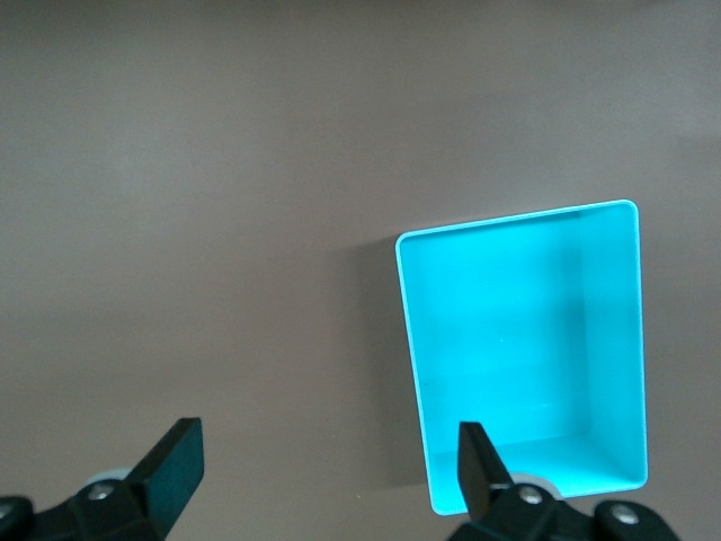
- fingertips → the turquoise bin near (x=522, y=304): 0.43 metres
